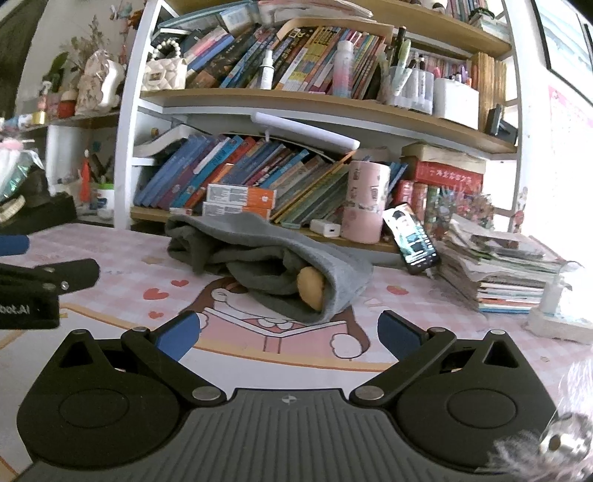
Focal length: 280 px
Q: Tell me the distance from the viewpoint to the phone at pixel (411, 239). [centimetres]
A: 53.7cm
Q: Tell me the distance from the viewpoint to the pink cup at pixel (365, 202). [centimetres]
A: 52.0cm
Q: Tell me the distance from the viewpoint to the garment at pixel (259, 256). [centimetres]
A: 33.3cm
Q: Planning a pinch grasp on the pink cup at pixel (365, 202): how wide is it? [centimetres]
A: 8.2cm
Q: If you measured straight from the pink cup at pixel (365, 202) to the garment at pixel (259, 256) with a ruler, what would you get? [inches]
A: 11.0in
